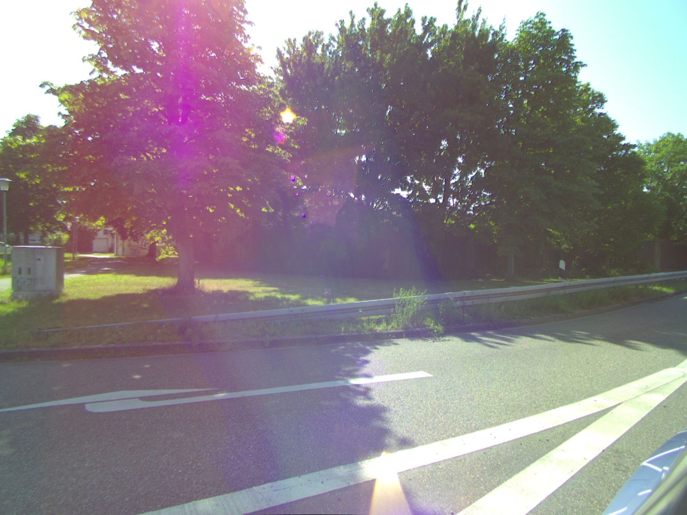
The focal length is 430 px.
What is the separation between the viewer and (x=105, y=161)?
32.1ft

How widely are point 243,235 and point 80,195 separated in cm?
1188

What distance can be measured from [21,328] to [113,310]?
6.28 feet

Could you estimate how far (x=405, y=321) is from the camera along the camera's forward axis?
27.3ft

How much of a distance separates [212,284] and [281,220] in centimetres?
997

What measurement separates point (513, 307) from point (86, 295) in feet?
35.1

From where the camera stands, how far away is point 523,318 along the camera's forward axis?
9.82m

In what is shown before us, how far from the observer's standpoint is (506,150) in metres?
17.7

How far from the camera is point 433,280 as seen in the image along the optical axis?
19192 millimetres

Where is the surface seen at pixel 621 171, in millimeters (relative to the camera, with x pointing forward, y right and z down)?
(24294, 15059, -4489)

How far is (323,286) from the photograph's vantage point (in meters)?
14.9

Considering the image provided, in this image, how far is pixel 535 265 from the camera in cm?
2578

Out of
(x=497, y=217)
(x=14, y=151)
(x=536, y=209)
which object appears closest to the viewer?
(x=14, y=151)

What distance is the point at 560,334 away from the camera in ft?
28.0

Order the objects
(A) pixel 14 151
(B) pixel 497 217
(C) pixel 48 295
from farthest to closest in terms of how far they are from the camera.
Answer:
(B) pixel 497 217, (C) pixel 48 295, (A) pixel 14 151

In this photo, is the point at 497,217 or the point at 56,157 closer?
the point at 56,157

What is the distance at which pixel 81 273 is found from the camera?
18.3 m

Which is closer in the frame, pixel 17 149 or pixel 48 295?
pixel 17 149

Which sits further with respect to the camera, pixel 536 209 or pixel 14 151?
pixel 536 209

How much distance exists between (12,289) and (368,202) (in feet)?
44.0

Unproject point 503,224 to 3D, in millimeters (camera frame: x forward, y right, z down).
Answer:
(20214, 7309, -1469)

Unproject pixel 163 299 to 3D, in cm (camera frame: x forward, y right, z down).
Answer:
(1012, -439, 99)

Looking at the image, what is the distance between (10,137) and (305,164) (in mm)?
13444
